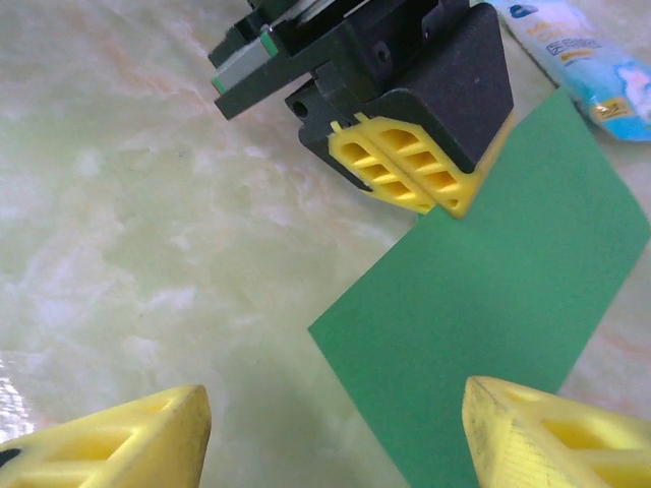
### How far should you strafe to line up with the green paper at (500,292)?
Best guess: 69 mm to the right.

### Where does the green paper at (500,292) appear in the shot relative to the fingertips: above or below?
In the shot, the green paper at (500,292) is above the fingertips.

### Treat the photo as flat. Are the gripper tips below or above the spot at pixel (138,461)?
The gripper tips appear above the spot at pixel (138,461) in the photo.

